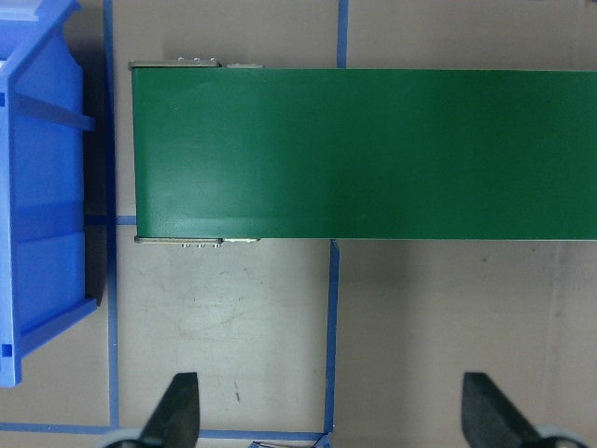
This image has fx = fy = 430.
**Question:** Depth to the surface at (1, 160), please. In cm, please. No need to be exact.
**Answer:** 32cm, roughly.

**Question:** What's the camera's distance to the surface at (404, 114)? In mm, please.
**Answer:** 380mm from the camera.

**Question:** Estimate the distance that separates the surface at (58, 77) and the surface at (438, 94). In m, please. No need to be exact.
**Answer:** My estimate is 0.34m.

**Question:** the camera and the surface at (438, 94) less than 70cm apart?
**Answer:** Yep

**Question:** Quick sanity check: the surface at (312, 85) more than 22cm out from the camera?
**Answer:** Yep

